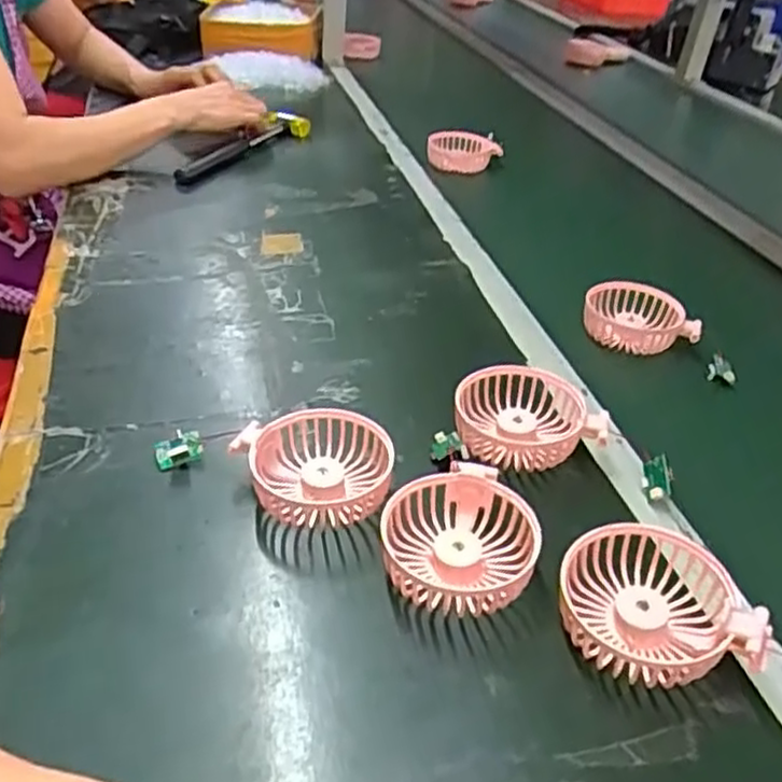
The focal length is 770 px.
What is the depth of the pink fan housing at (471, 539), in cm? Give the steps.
Endpoints: (380, 538), (542, 538)
Real size ~ 9.5 cm
Size in the image = 542 - 380 = 162 px
Depth = focal length * real size / size in the image = 770 * 9.5 / 162 = 45.2 cm
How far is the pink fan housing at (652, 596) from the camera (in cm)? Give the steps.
Endpoints: (559, 612), (769, 612)
Real size ~ 11.4 cm
Size in the image = 769 - 559 = 210 px
Depth = focal length * real size / size in the image = 770 * 11.4 / 210 = 41.8 cm
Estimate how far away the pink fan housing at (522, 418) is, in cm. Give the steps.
Endpoints: (454, 418), (608, 418)
Real size ~ 11.0 cm
Size in the image = 608 - 454 = 154 px
Depth = focal length * real size / size in the image = 770 * 11.0 / 154 = 55.0 cm
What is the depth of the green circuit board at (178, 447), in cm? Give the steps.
Endpoints: (154, 450), (203, 450)
Real size ~ 3.3 cm
Size in the image = 203 - 154 = 49 px
Depth = focal length * real size / size in the image = 770 * 3.3 / 49 = 51.9 cm
